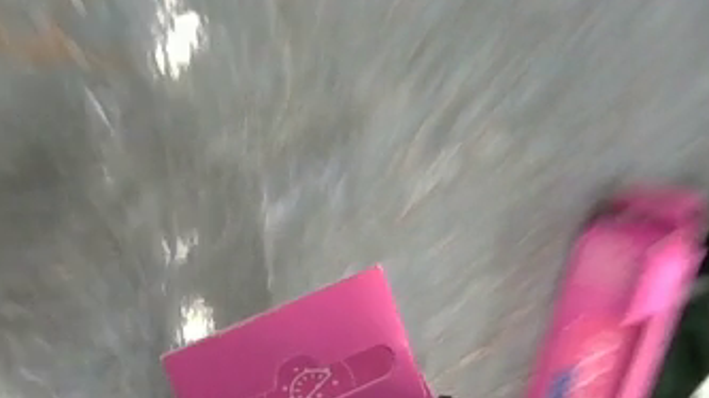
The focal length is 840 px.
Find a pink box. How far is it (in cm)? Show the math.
Position in the image: (637, 254)
Opposite edges: (554, 315), (663, 357)
Size in the image = sqrt((663 - 554)**2 + (357 - 315)**2) = 117 px
Real size ~ 5.2 cm
Depth = focal length * real size / size in the image = 840 * 5.2 / 117 = 37.3 cm
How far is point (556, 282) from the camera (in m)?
0.374
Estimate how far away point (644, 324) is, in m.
0.358
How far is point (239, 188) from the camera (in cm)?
23.1
